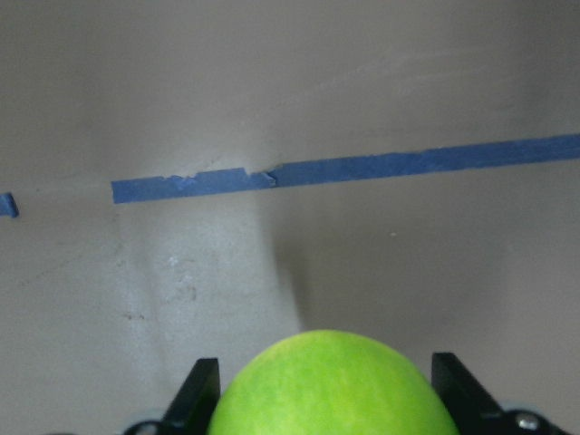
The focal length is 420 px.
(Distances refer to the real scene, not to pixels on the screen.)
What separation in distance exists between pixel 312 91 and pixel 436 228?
0.078 meters

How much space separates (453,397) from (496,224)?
0.080 metres

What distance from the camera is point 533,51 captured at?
0.531 ft

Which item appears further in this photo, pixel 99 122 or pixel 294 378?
pixel 99 122

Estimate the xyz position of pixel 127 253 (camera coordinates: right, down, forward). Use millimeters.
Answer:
(-74, 16, 191)

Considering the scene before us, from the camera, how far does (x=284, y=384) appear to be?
118mm

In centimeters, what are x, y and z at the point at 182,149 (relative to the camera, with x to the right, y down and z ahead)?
(-4.6, -2.9, 17.9)

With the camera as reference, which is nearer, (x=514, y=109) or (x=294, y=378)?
(x=294, y=378)

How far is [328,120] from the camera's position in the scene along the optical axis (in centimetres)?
17.2

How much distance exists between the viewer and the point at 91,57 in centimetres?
17.3

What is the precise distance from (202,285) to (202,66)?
9.5 cm

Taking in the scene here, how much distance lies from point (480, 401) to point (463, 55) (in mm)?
124

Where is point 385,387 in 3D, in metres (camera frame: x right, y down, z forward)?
(0.026, 0.047, 0.116)

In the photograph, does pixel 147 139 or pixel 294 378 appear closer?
pixel 294 378

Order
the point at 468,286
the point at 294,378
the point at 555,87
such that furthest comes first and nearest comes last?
the point at 468,286
the point at 555,87
the point at 294,378

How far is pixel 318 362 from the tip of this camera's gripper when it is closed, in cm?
3.9

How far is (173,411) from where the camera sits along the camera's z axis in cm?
11.4

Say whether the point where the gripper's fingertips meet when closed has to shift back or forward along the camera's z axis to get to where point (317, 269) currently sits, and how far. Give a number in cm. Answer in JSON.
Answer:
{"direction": "forward", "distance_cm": 2.7}

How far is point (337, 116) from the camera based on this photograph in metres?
0.172

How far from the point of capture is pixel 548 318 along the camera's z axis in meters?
0.186

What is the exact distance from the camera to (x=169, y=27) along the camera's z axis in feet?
0.551

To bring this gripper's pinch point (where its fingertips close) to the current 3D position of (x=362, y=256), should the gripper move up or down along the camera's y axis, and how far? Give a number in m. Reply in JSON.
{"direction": "up", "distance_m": 0.041}

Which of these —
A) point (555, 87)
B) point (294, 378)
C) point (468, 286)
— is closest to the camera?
point (294, 378)

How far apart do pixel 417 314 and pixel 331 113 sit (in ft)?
0.316

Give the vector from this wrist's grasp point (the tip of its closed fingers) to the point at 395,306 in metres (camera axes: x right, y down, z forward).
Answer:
(0.035, -0.018, 0.028)

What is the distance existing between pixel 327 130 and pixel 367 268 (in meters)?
0.062

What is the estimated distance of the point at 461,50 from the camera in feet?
0.536
